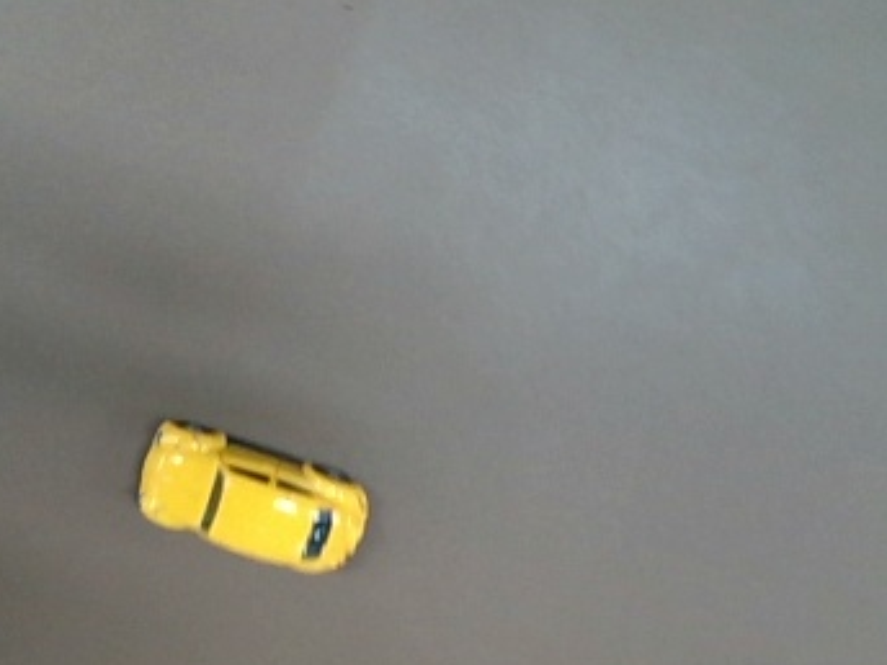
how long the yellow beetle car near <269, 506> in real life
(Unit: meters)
About 0.105 m, I think.
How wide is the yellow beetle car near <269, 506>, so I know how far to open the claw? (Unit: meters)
Best guess: 0.049 m.
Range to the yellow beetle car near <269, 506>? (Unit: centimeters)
Depth: 44.3 cm.
